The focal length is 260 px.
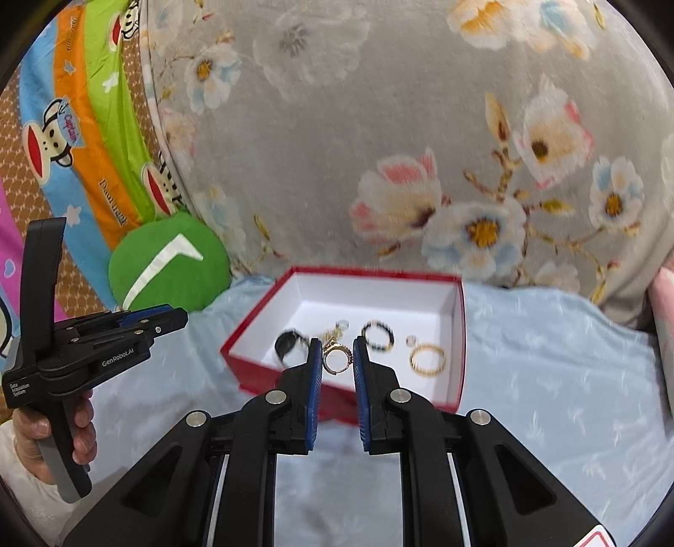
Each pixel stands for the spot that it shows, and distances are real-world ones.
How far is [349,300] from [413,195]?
0.237m

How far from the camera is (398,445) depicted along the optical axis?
0.065 metres

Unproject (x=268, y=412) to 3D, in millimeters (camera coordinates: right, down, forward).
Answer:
(-21, 39, 70)

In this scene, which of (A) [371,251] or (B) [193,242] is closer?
(A) [371,251]

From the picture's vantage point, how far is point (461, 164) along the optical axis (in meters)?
0.370

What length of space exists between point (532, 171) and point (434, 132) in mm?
185

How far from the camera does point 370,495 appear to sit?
0.733 feet

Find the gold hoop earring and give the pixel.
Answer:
[337,359]

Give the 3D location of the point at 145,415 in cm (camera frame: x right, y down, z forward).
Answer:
(-33.7, 23.1, 31.9)

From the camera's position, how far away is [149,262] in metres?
0.551

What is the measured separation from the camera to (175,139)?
19.23 inches

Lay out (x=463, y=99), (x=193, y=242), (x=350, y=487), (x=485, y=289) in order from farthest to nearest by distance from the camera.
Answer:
(x=193, y=242)
(x=485, y=289)
(x=463, y=99)
(x=350, y=487)

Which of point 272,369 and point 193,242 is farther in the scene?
point 193,242

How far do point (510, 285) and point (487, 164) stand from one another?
28.1 centimetres

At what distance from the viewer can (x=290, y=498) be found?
223 mm

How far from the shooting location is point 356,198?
47.4 centimetres

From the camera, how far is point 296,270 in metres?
0.526

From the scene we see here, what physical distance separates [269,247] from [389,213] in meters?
0.303

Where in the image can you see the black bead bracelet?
(378, 334)

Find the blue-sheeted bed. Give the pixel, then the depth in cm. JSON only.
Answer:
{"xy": [547, 378], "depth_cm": 30.6}
